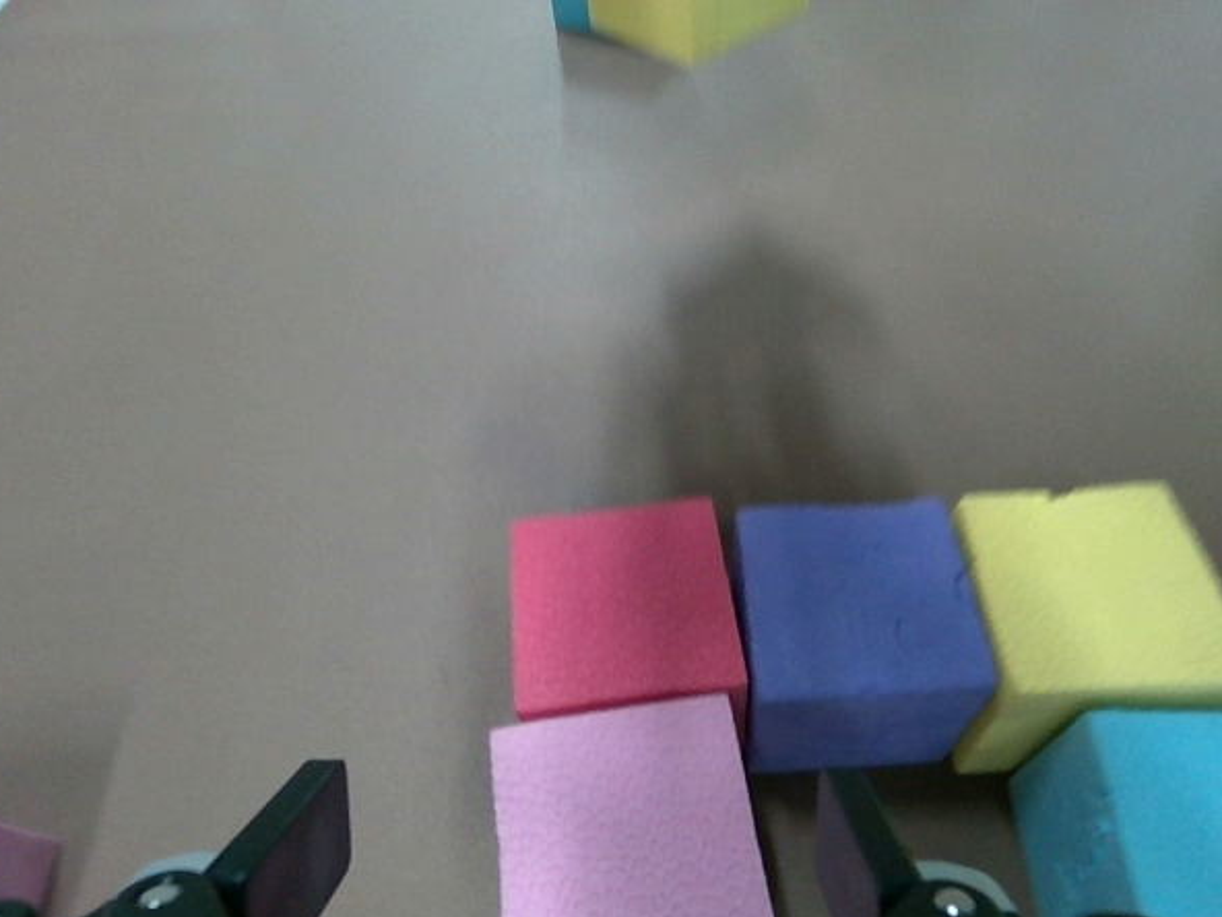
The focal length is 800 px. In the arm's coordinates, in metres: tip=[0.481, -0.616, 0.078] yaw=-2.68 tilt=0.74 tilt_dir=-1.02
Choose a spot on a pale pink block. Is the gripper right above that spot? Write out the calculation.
Pale pink block: at (13, 862)
Where the gripper would land: (600, 837)
Error right in the image ≈ -0.175 m
Error up in the image ≈ 0.009 m (measured parallel to the ground, though from here the point appears below the landing spot)
Image right, in the arm's axes = (cos(yaw), sin(yaw)) = (cos(-2.68), sin(-2.68)) = (-0.895, -0.445)
Image up, in the arm's axes = (-sin(yaw), cos(yaw)) = (0.445, -0.895)
Move = error right × image right + error up × image up = -0.175 × (-0.895, -0.445) + 0.009 × (0.445, -0.895) = (0.161, 0.070) m
Target = tip + move = (0.481, -0.616) + (0.161, 0.070) = (0.642, -0.546) m
Length of the move = √(0.161² + 0.070²) = 0.176 m
Lined up (within 0.02 m)? 0.176 ≥ 0.02, so no
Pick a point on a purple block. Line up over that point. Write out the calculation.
Purple block: at (870, 651)
Where the gripper would land: (600, 837)
Error right in the image ≈ 0.069 m
Error up in the image ≈ 0.042 m
Image right, in the arm's axes = (cos(yaw), sin(yaw)) = (cos(-2.68), sin(-2.68)) = (-0.895, -0.445)
Image up, in the arm's axes = (-sin(yaw), cos(yaw)) = (0.445, -0.895)
Move = error right × image right + error up × image up = 0.069 × (-0.895, -0.445) + 0.042 × (0.445, -0.895) = (-0.043, -0.068) m
Target = tip + move = (0.481, -0.616) + (-0.043, -0.068) = (0.438, -0.684) m
Length of the move = √((-0.043)² + (-0.068)²) = 0.080 m
Lined up before moving (within 0.02 m)? 0.080 ≥ 0.02, so no
